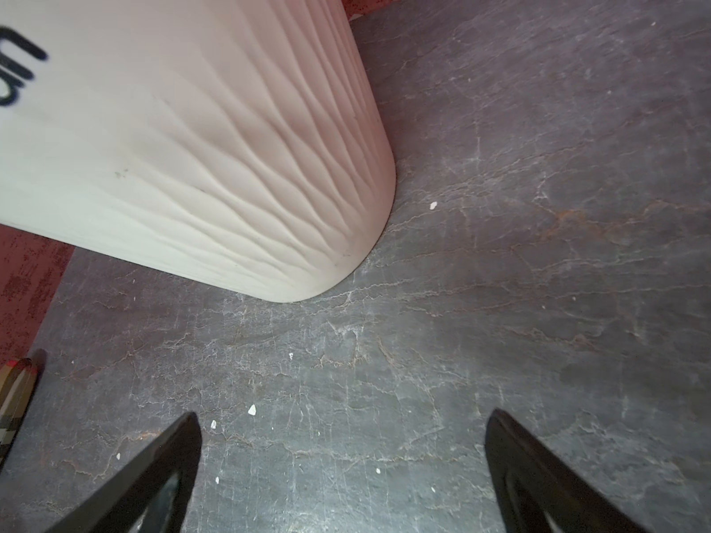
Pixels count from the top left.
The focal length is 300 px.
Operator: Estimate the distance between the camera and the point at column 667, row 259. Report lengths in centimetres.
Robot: approx. 19.4 cm
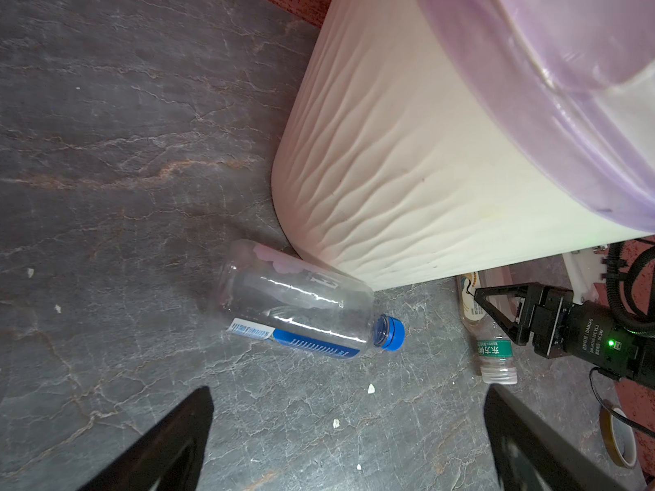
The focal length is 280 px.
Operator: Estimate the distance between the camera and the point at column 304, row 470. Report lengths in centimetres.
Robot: approx. 24.0 cm
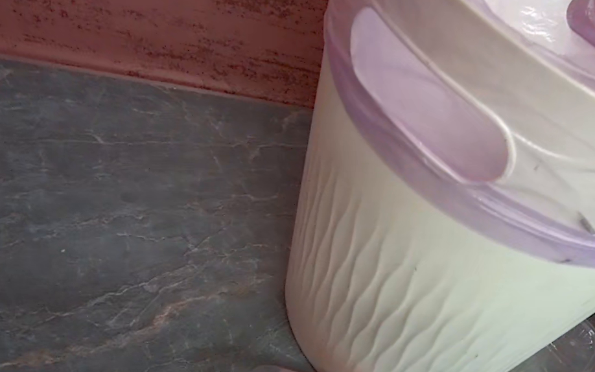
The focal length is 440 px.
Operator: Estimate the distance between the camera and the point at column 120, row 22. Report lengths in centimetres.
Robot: approx. 54.8 cm
